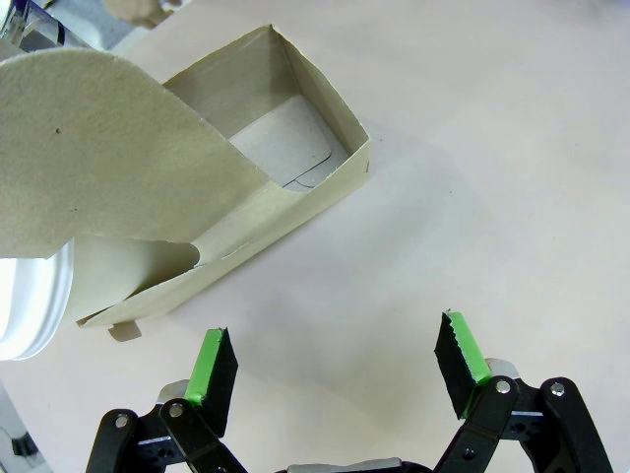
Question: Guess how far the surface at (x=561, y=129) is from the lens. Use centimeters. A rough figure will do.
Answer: Somewhere near 22 centimeters.

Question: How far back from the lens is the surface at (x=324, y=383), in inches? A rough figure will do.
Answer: Maybe 9 inches.

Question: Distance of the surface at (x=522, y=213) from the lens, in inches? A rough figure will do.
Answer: About 9 inches from the camera.

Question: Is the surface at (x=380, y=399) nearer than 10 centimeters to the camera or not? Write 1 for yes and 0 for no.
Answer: 0

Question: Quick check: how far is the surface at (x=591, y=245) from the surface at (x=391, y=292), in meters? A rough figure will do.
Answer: They're about 0.16 meters apart.

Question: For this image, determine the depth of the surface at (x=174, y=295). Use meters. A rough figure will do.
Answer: Its depth is about 0.21 meters.

